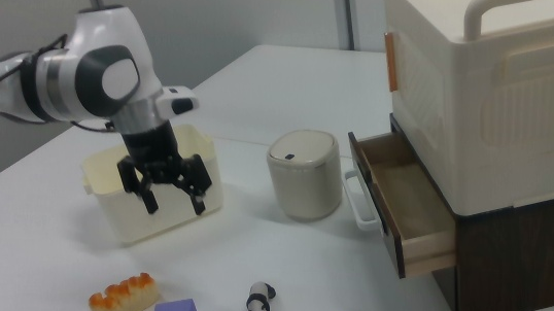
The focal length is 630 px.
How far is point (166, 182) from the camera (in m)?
1.004
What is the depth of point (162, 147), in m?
0.955
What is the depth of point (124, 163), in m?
1.011
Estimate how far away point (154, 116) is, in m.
0.926
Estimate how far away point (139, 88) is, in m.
0.898
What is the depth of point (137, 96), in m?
0.900
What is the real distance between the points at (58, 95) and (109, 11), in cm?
13.7
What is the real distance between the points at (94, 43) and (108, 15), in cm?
5.0
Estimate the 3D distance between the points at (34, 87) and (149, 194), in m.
0.289
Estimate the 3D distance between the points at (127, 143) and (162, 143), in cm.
5.3
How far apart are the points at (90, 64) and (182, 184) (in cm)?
25.7
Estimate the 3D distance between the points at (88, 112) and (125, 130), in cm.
11.3
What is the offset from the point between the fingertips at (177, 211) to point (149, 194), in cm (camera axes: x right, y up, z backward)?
-4.7, 2.9, 0.0
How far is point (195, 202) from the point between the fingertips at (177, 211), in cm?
5.7
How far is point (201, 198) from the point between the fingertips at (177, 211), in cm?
6.0
